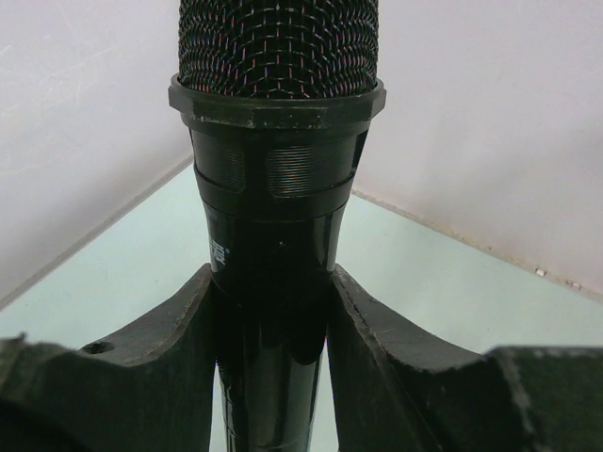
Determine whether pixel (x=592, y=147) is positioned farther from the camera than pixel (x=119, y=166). No
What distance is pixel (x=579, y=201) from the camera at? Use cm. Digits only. 56.9
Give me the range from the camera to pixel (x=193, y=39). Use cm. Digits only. 8.4
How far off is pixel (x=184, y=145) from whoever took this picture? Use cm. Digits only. 82.8
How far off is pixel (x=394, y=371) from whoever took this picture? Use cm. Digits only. 6.2
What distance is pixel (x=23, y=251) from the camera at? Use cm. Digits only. 60.2
